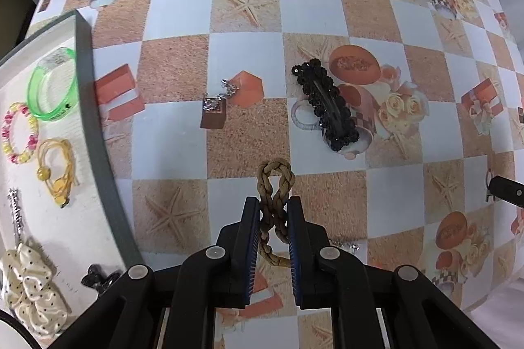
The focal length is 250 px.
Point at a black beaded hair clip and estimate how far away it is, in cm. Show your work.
Pixel: (326, 104)
Endpoints: (306, 62), (347, 144)
Size in pixels = √((347 − 306)² + (144 − 62)²) = 92 px
True size ≈ 8.0 cm
Distance from the camera = focal length × true size ÷ size in pixels = 250 × 8.0 ÷ 92 = 21.7 cm
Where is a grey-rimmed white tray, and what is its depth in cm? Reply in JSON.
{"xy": [96, 126], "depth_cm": 18.2}
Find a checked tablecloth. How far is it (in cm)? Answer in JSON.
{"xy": [246, 60], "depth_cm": 21.5}
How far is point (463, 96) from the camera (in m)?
0.241
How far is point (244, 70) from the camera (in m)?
0.213
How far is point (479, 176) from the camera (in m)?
0.228
